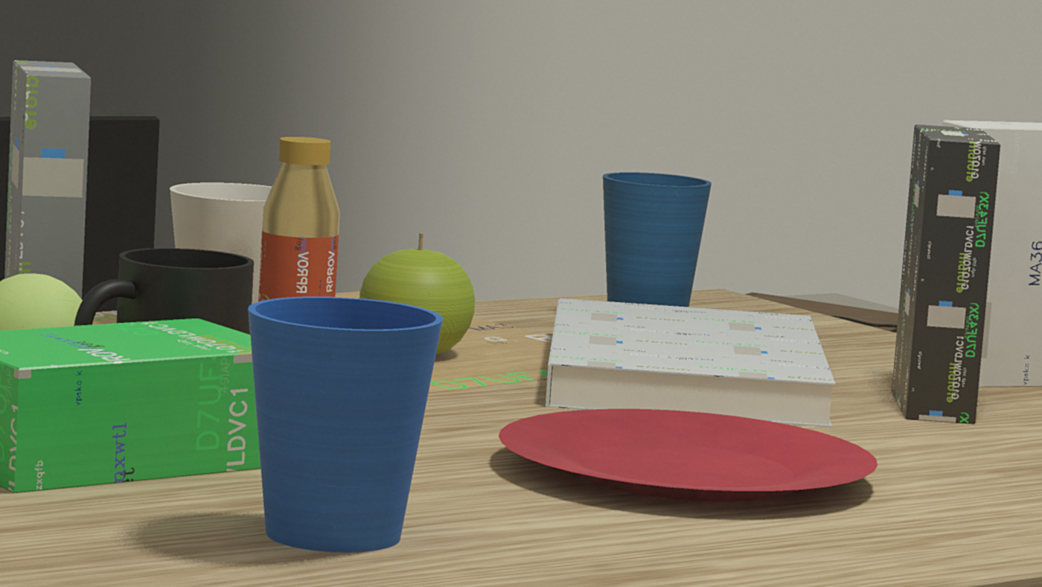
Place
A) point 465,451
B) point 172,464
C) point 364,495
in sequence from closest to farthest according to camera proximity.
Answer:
point 364,495, point 172,464, point 465,451

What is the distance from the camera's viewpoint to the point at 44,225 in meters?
1.70

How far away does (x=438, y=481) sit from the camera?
148.5 centimetres

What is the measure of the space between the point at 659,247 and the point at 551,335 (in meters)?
0.09

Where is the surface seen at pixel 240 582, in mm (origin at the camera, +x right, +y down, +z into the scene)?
(-120, 124, 1266)

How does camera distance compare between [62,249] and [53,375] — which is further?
[62,249]

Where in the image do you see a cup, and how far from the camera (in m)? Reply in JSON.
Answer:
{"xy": [339, 416], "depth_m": 1.311}

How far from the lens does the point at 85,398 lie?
1416 millimetres

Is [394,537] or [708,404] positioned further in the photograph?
[708,404]

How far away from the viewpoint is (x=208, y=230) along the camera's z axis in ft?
5.92

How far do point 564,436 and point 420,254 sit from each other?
275mm

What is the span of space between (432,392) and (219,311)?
165mm

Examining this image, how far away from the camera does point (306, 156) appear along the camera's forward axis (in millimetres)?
1734

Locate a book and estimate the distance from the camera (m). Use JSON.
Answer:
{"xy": [688, 362], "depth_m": 1.723}

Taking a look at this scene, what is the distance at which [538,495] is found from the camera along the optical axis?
1.47m

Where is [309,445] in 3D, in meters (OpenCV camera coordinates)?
(-0.094, 0.067, 1.316)

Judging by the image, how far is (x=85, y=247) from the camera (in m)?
3.51

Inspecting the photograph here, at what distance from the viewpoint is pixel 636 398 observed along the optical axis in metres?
1.69

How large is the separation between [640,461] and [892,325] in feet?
5.17
